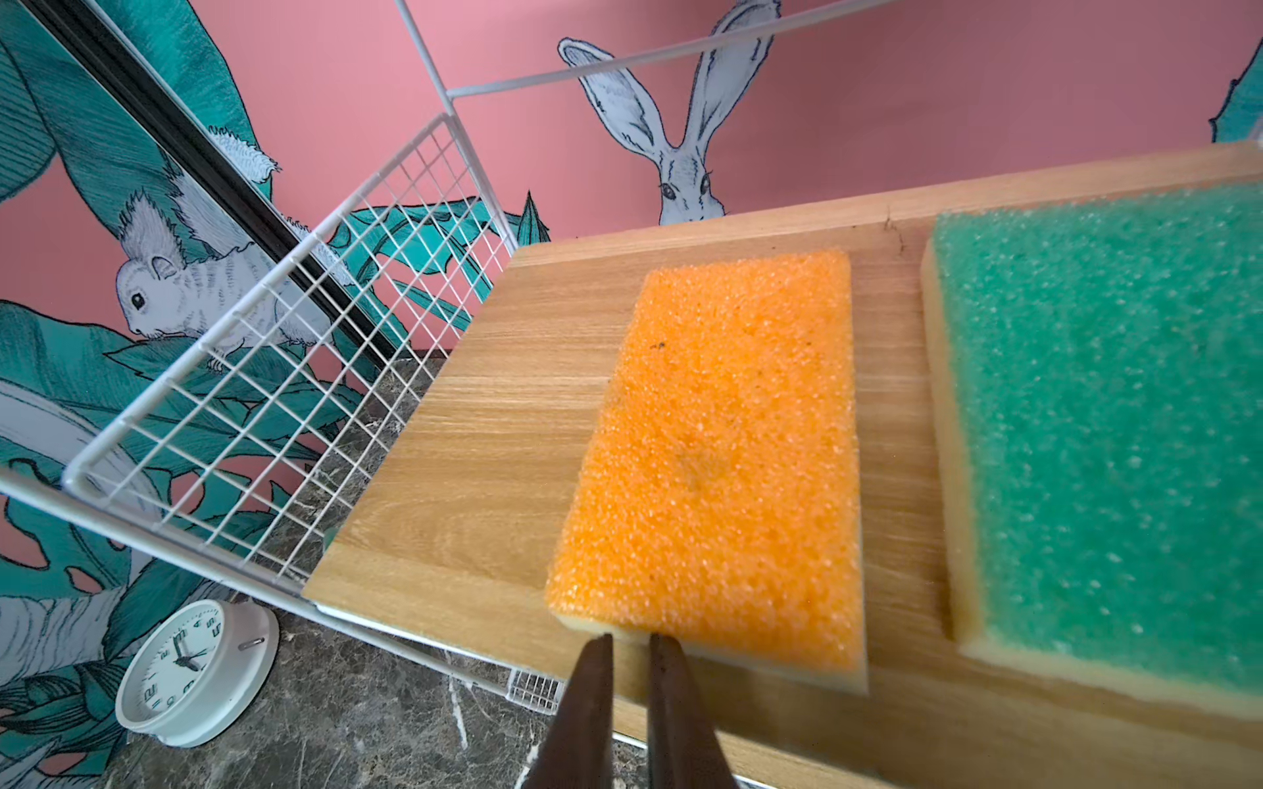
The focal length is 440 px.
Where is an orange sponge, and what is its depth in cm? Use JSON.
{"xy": [708, 549], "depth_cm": 9.7}
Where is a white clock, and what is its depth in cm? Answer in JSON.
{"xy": [199, 667], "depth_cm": 40.3}
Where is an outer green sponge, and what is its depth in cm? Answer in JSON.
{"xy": [1094, 310], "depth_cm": 10.3}
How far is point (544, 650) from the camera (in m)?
0.117
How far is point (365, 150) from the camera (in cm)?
46.9
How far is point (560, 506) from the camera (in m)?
0.141
